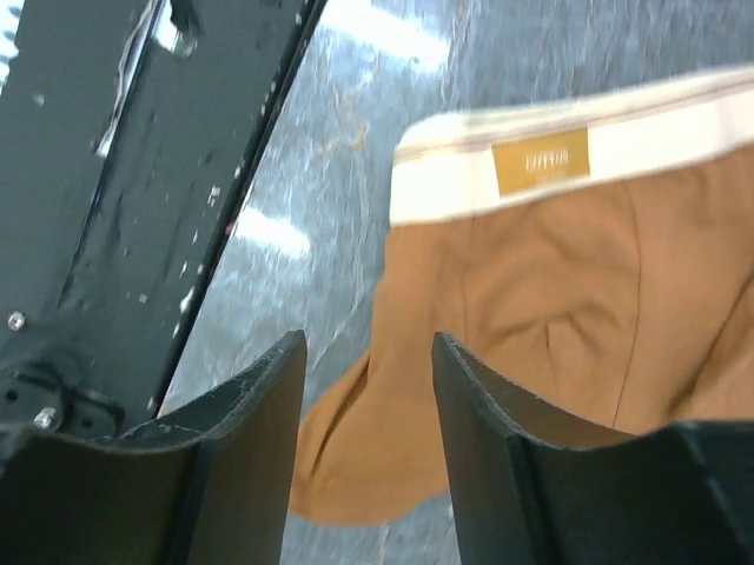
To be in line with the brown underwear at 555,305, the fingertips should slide 10 cm to the right.
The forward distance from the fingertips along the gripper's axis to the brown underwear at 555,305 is 7 cm.
